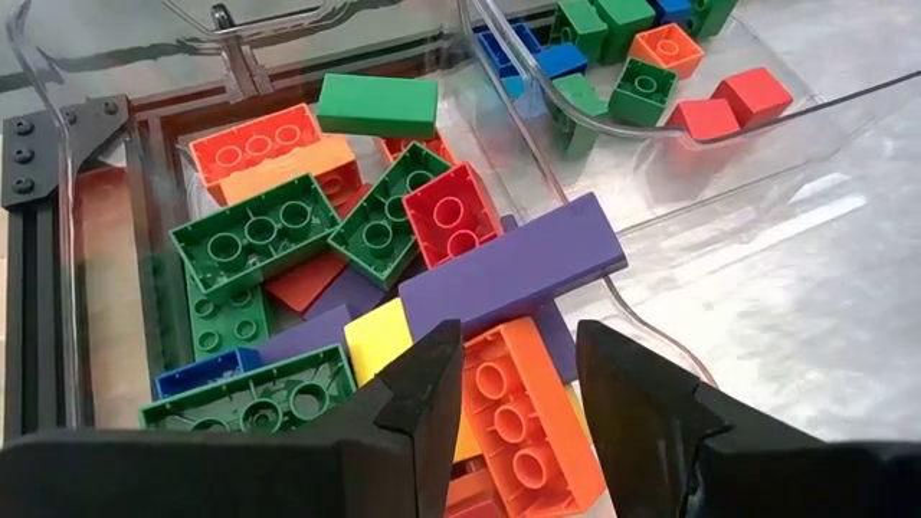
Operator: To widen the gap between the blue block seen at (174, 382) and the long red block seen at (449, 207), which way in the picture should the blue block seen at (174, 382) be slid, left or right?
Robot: left
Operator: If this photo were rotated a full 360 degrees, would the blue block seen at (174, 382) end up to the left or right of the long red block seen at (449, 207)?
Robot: left
